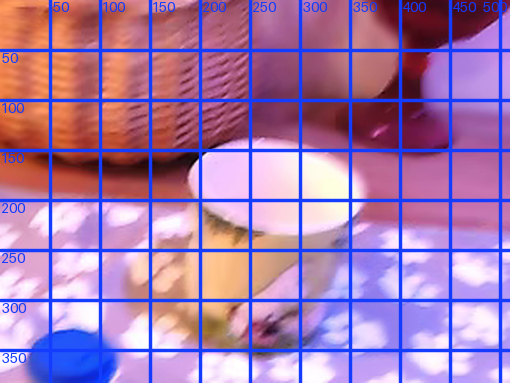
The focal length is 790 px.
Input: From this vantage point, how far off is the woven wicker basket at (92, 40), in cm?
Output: 46.5
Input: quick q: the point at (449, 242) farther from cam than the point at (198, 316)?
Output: Yep
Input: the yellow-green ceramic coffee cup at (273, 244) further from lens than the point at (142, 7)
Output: Nope
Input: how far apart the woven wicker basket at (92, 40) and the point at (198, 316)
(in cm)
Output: 18.1
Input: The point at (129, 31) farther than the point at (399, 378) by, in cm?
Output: 8.1
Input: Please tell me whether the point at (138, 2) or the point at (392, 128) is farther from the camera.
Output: point at (392, 128)
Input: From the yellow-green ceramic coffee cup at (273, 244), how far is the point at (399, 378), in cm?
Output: 10.0
